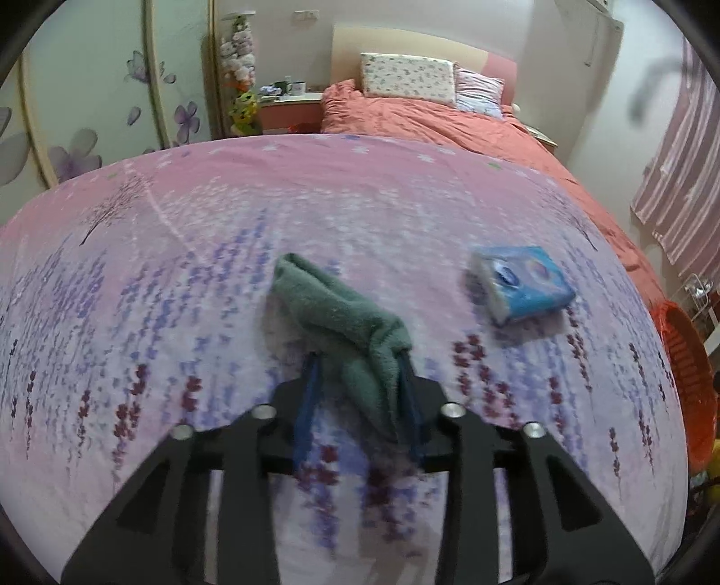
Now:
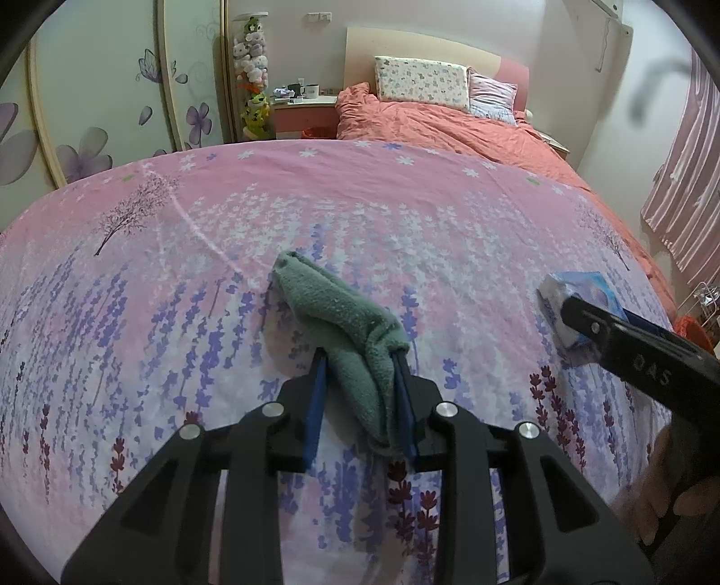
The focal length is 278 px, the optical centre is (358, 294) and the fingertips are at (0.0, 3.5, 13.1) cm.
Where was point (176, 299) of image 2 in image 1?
[141, 275]
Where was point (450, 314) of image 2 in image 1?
[369, 282]
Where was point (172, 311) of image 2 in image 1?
[137, 285]
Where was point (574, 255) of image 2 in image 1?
[528, 232]
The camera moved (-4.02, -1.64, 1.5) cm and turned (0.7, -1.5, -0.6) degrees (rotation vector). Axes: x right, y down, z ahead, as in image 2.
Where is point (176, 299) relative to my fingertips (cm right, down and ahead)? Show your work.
In image 1: (141, 275)
Lens distortion: too large to triangulate
Depth by eye ≈ 14.4 cm
Right of the camera ≈ -11.2 cm
Down from the camera ≈ 0.3 cm
From the fingertips = (right, down, depth) - fingertips = (-11.2, 0.3, 14.4) - (0.0, 3.5, 13.1) = (-11.2, -3.2, 1.3) cm
If I closed now, would that point be between the fingertips? no
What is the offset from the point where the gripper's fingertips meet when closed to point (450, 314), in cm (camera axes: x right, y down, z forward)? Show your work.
In image 1: (369, 282)
Lens distortion: small
Without the rotation = (369, 282) rotated by (-0.7, 1.5, 0.6) degrees = (376, 286)
Parallax in x = 376 - 450 = -74 px
Pixels from centre = 376 - 358 = 18 px
Depth = (focal length * move right - pixels from centre * move ahead) / parallax = (278 * (-4.02) - 18 * 1.5) / (-74) = (-1117.56 - 27) / (-74) = -1144.56 / (-74) = 15.5 cm
Right of the camera ≈ 5.3 cm
Down from the camera ≈ 1.2 cm
From the fingertips = (right, down, depth) - fingertips = (5.3, 1.2, 15.5) - (0.0, 3.5, 13.1) = (5.3, -2.3, 2.4) cm
If I closed now, would that point be between the fingertips? no
